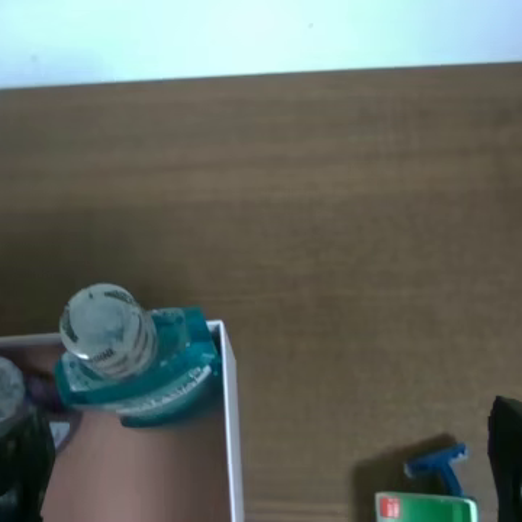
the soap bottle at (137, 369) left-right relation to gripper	left
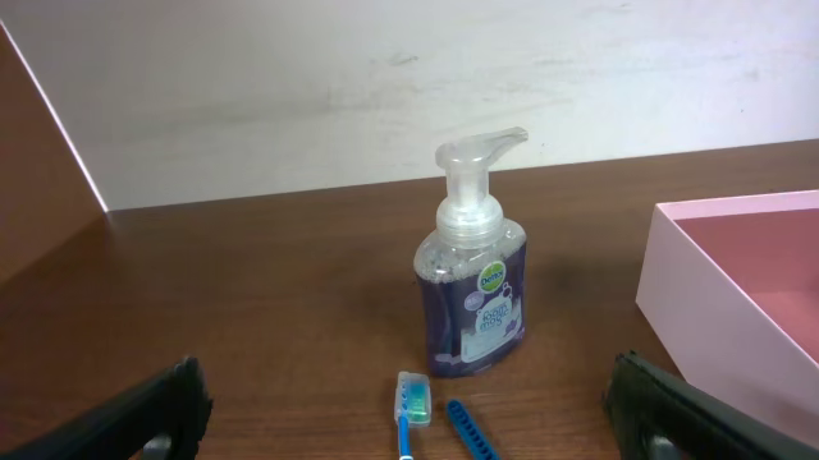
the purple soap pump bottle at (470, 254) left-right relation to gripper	right
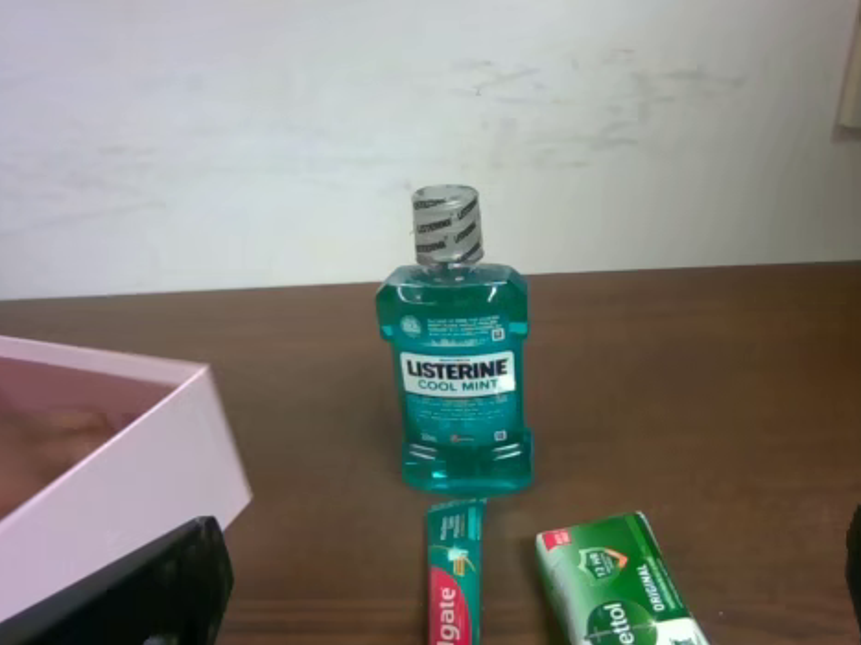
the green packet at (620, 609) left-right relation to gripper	right
